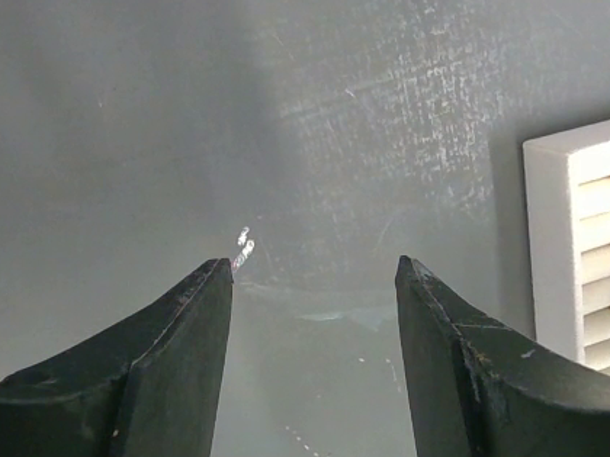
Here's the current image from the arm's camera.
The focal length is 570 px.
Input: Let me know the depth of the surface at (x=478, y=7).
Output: The depth is 21.4 centimeters.
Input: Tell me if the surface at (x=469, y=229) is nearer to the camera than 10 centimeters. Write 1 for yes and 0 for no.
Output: 0
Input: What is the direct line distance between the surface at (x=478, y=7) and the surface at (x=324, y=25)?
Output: Best guess: 6.2 centimeters.
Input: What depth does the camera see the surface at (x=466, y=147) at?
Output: 23.0 centimeters, roughly.
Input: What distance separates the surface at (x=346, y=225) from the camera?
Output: It's roughly 22.7 centimeters from the lens.
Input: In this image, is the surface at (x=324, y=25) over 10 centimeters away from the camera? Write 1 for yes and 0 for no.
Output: 1
